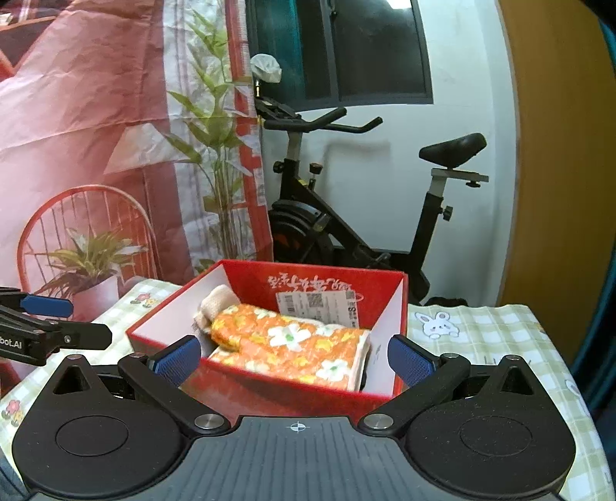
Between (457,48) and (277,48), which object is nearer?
(457,48)

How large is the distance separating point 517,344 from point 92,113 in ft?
3.38

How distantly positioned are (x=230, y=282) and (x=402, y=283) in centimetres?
28.4

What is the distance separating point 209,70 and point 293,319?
86.4cm

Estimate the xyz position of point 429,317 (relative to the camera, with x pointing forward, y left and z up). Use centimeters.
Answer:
(49.9, -25.4, -9.1)

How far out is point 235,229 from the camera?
1017 mm

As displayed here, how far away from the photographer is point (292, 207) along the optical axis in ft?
3.86

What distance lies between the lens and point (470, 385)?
0.07 meters

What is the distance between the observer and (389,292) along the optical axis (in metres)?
0.40

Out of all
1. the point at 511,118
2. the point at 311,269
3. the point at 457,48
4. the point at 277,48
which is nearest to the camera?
the point at 311,269

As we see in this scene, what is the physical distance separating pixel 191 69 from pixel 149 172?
36.9cm

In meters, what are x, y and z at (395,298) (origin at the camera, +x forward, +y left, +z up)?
(0.368, -0.135, -0.040)

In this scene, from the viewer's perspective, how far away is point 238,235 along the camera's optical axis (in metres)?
1.03

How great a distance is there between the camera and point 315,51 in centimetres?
125.7

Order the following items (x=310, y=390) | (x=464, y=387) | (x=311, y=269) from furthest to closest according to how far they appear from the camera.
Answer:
(x=311, y=269) > (x=310, y=390) > (x=464, y=387)

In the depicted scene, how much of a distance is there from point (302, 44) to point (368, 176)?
91.2cm

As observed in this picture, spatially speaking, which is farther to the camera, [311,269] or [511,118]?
[511,118]

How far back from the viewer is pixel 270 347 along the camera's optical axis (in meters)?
0.34

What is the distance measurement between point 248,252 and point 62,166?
734 mm

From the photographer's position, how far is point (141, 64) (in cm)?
56.3

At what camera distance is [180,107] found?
2.361 feet

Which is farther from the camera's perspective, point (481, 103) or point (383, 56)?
point (383, 56)

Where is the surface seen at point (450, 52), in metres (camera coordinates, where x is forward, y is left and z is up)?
(0.811, -0.647, 0.903)
